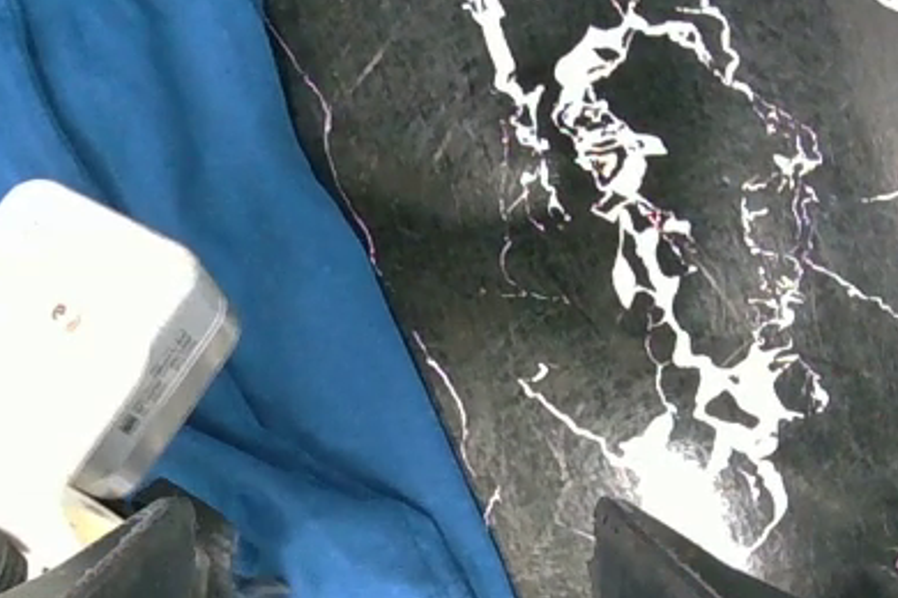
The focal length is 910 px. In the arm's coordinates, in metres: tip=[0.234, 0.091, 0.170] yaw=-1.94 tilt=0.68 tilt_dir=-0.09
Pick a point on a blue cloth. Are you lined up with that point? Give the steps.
Blue cloth: pixel (24, 10)
Spot straight below the gripper: (500, 359)
Error right in the image ≈ -0.157 m
Error up in the image ≈ 0.116 m
Image right, in the arm's axes = (cos(yaw), sin(yaw)) = (cos(-1.94), sin(-1.94)) = (-0.361, -0.933)
Image up, in the arm's axes = (-sin(yaw), cos(yaw)) = (0.933, -0.361)
Move = error right · image right + error up · image up = -0.157 · (-0.361, -0.933) + 0.116 · (0.933, -0.361) = (0.165, 0.105) m
New position = tip + move = (0.234, 0.091) + (0.165, 0.105) = (0.399, 0.196) m
Distance to move = √(0.165² + 0.105²) = 0.196 m
Lined up (within 0.02 m)? 0.196 ≥ 0.02, so no
